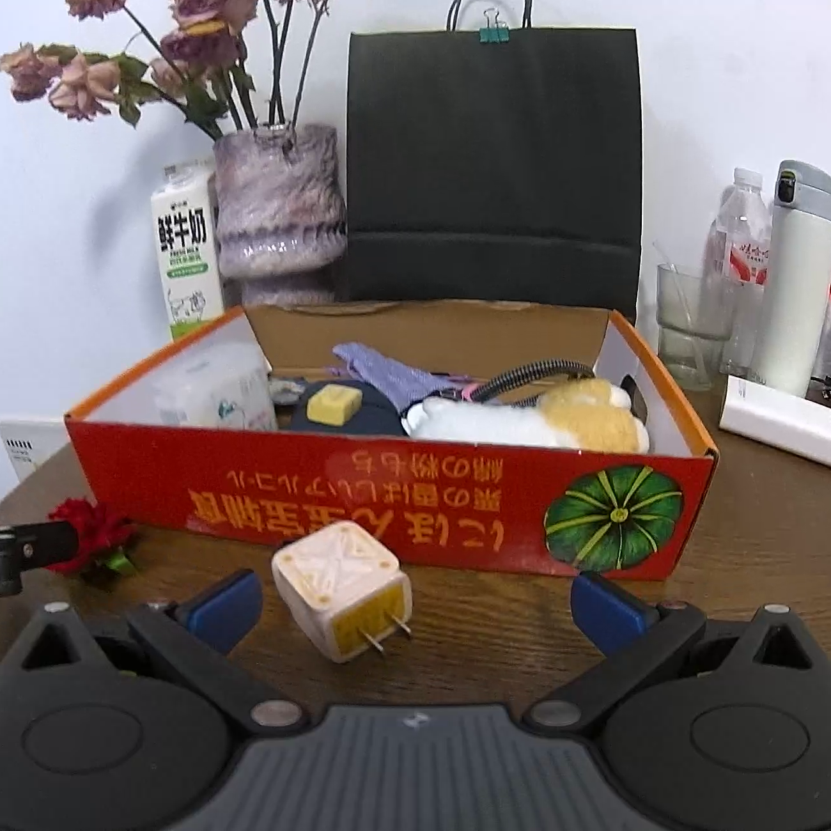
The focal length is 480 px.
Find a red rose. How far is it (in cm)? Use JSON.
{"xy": [91, 533], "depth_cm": 20.4}
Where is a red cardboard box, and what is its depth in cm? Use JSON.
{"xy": [392, 505], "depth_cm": 20.0}
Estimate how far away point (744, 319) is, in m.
0.378
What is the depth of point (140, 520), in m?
0.246
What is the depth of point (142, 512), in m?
0.241
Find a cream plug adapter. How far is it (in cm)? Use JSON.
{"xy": [341, 587], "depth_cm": 16.9}
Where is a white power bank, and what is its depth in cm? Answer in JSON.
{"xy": [798, 434], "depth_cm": 28.2}
